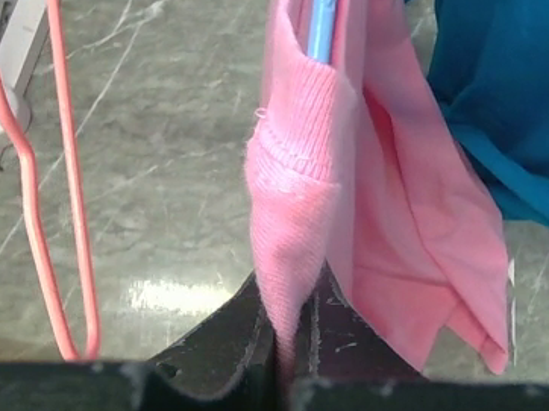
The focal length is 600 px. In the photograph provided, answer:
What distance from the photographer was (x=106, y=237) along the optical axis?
0.559m

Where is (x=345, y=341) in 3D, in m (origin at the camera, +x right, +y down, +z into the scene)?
(0.011, 0.020, 0.088)

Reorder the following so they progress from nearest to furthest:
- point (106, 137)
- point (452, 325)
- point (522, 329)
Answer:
point (452, 325) → point (522, 329) → point (106, 137)

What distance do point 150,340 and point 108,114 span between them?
0.219m

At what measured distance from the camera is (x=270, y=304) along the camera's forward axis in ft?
0.334

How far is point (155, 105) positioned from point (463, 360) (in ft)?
1.232

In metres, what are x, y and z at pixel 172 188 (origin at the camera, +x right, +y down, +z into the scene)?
(-0.095, -0.016, 0.569)

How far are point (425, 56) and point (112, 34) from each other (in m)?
0.317

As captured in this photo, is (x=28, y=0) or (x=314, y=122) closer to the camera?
(x=314, y=122)

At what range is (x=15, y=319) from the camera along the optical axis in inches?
21.40

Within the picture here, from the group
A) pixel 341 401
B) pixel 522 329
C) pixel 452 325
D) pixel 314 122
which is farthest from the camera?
pixel 522 329

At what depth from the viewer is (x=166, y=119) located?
58.5 centimetres

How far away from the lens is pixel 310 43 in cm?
9.8

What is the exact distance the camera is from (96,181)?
0.571 m

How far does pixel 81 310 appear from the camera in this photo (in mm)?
545

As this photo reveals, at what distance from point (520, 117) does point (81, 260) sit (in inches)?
15.33

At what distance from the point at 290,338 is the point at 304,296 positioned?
0.58 inches

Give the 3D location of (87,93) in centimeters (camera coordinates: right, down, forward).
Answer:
(-18.1, -10.9, 59.2)

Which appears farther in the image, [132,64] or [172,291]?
[132,64]

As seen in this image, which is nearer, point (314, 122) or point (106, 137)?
point (314, 122)

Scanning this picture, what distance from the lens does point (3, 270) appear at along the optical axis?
1.816 ft

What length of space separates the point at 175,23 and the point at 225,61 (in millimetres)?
66

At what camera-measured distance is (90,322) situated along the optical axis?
0.537m
